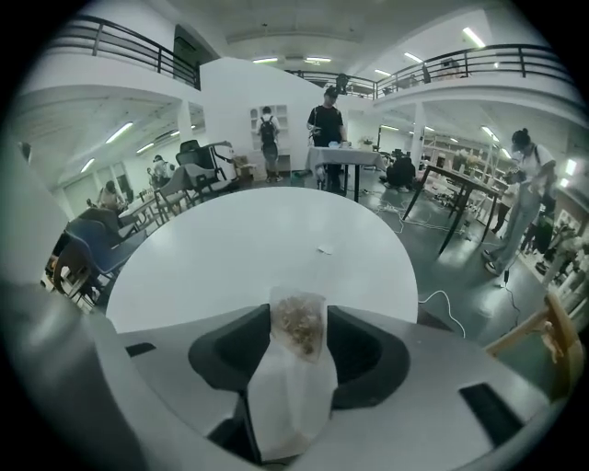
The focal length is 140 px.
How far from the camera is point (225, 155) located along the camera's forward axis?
2.844 metres

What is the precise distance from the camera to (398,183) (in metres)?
2.934

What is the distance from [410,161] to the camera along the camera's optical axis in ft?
8.540

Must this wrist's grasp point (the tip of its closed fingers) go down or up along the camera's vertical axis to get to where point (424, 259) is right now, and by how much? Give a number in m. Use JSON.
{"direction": "down", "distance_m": 0.175}

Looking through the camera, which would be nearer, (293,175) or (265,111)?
(265,111)

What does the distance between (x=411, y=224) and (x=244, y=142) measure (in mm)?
4620

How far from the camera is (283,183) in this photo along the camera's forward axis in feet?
11.367

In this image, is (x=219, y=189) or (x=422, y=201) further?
(x=422, y=201)

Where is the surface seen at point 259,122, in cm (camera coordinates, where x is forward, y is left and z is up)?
(268.6, 81.2, 274.0)

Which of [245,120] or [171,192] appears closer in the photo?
[171,192]

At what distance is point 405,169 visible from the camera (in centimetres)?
268.1

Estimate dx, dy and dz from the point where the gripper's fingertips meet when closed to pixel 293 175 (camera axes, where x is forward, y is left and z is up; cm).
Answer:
(391.7, 3.6, 199.4)

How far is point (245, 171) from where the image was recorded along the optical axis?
3.887 meters

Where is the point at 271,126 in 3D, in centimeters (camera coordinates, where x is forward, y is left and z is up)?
(264.0, 51.0, 254.7)

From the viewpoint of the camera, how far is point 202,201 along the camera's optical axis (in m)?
1.625

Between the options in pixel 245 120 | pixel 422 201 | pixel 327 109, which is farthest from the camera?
pixel 245 120

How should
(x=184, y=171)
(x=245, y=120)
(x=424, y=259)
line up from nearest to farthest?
(x=424, y=259), (x=184, y=171), (x=245, y=120)

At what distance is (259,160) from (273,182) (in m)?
0.870

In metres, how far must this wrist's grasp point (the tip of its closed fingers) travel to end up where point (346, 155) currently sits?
1.795

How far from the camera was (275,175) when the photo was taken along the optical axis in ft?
11.818

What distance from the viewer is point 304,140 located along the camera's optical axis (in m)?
3.818

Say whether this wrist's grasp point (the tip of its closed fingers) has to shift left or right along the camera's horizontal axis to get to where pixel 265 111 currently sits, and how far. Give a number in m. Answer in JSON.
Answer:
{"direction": "left", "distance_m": 0.687}

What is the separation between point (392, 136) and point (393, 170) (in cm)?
418.5

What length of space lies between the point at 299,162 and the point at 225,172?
7.782ft

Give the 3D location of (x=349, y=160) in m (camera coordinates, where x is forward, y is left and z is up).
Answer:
(1.469, -0.648, 0.933)

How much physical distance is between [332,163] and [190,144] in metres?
2.401

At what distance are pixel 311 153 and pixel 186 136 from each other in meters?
3.455
